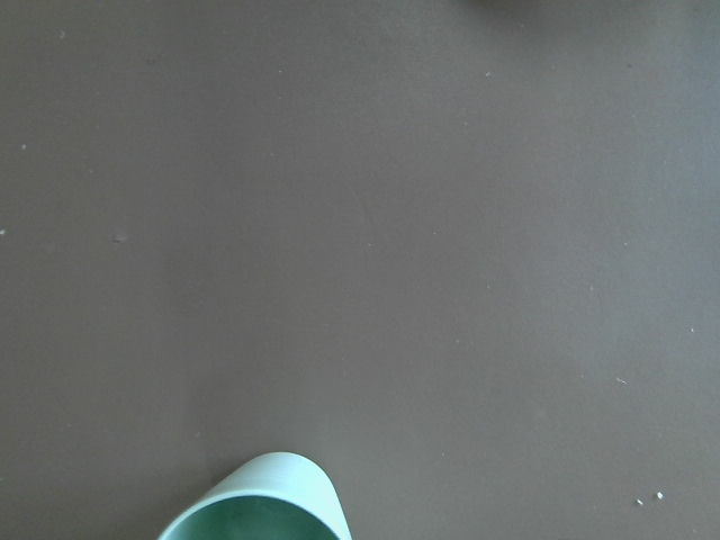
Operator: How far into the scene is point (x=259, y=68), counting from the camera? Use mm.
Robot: Somewhere near 272 mm.
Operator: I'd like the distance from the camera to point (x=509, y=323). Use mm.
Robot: The camera is 269 mm from point (x=509, y=323).
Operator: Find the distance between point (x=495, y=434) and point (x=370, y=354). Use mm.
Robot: Close to 75 mm.
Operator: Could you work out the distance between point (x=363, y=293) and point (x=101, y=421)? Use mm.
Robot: Around 145 mm, point to point.
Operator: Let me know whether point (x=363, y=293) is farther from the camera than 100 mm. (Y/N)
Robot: Y
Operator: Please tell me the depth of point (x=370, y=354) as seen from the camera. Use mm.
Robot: About 265 mm from the camera.
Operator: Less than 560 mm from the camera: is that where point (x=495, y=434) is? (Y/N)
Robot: Y
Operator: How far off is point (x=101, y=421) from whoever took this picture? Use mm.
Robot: Somewhere near 257 mm.
